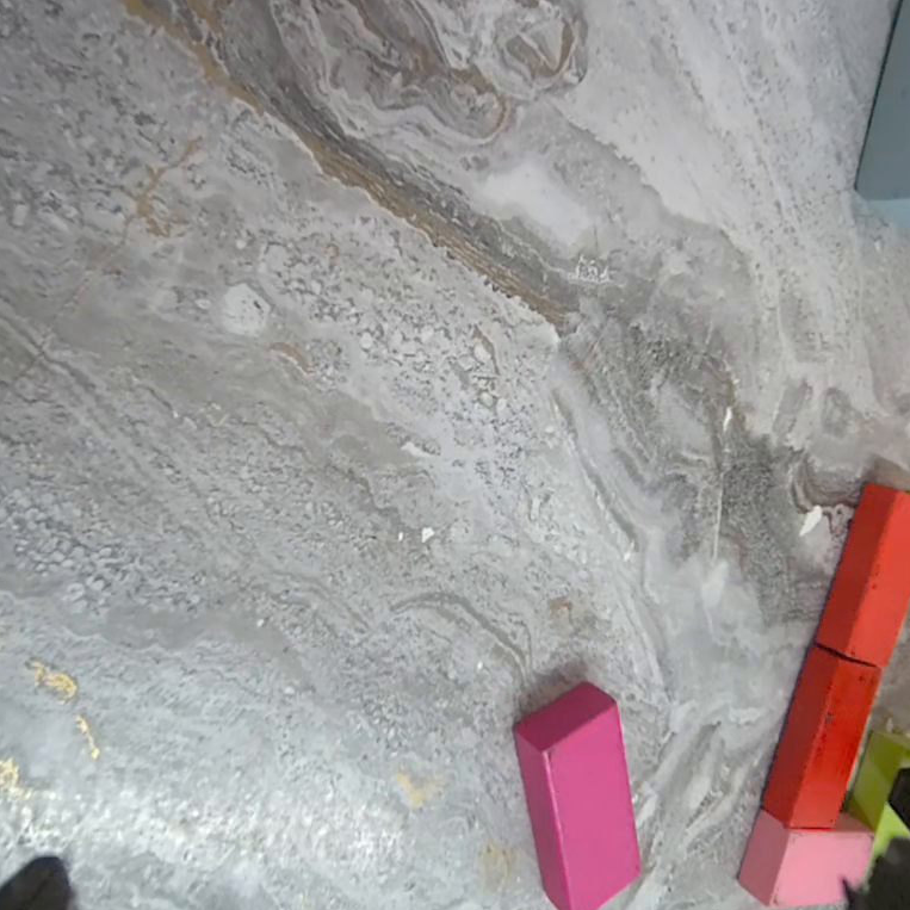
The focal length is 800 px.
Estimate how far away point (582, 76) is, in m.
0.205
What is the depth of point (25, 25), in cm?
14.3
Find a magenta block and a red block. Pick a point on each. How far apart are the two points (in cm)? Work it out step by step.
Magenta block: at (568, 740), depth ≈ 22.2 cm
Red block: at (878, 575), depth ≈ 28.5 cm
Gap across the image ≈ 12.2 cm
Depth gap = 28.5 - 22.2 = 6.3 cm
Distance = sqrt(gap across the image^2 + depth gap^2) = sqrt(12.2^2 + 6.3^2) = 13.7 cm
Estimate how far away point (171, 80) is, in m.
0.157
